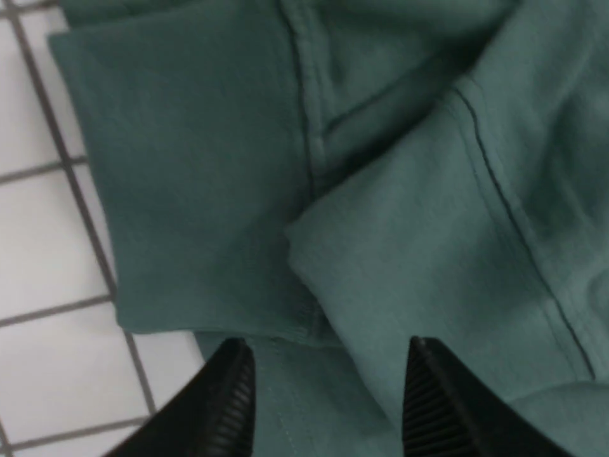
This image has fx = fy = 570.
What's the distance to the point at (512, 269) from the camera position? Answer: Approx. 161 millimetres
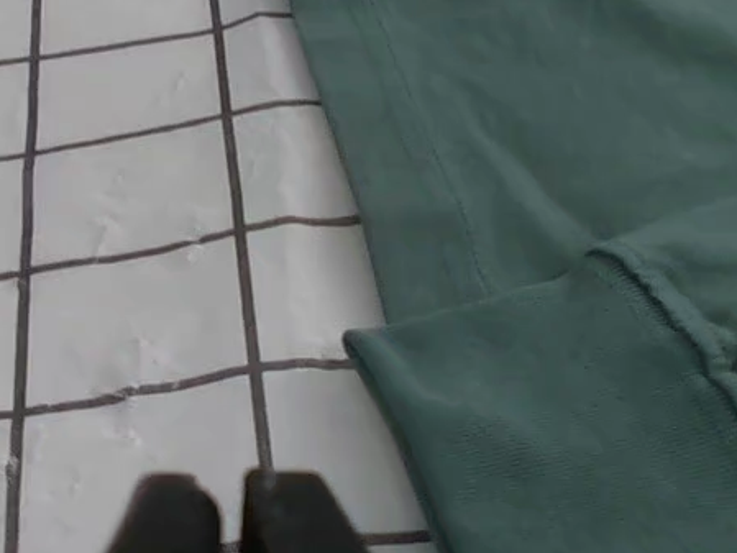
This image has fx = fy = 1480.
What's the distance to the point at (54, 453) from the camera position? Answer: Approx. 277 millimetres
